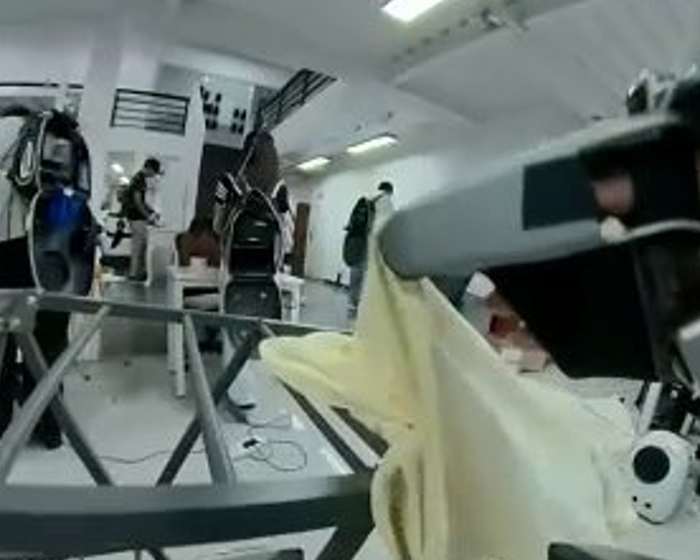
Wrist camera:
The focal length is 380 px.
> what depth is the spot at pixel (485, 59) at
About 124.5 inches
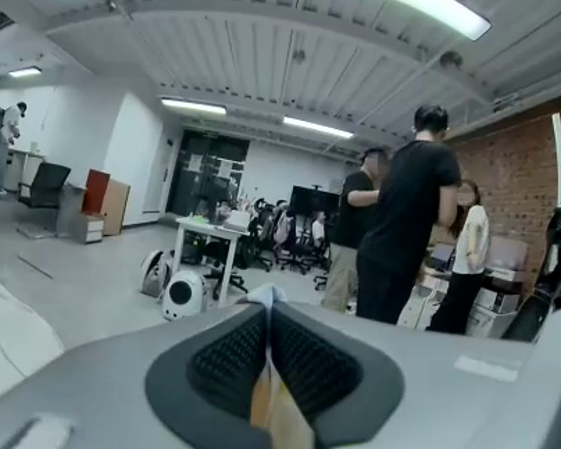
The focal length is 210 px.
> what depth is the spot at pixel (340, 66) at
About 80.9 inches
